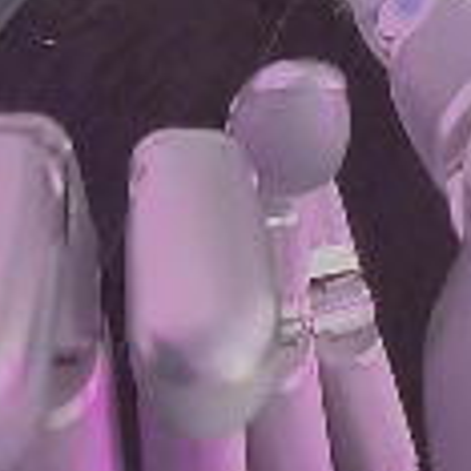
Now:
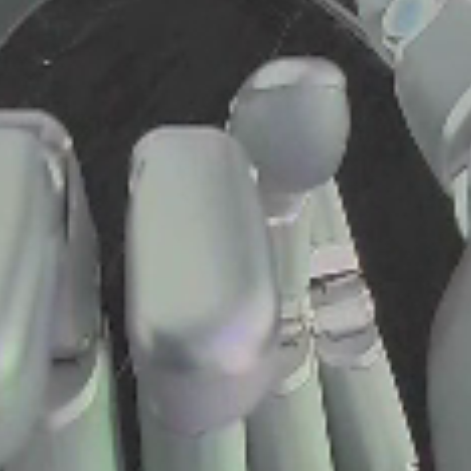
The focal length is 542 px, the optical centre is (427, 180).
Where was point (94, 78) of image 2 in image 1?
[96, 59]
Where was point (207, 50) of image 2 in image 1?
[208, 32]
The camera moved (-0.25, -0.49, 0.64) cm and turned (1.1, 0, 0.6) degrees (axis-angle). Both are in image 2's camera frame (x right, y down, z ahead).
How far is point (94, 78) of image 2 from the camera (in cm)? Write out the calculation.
Match in image 1: (96, 59)
Lens distortion: too large to triangulate
Depth by eye ≈ 67.7 cm
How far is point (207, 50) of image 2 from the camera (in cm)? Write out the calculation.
Match in image 1: (208, 32)
Lens distortion: too large to triangulate
Depth by eye ≈ 79.4 cm
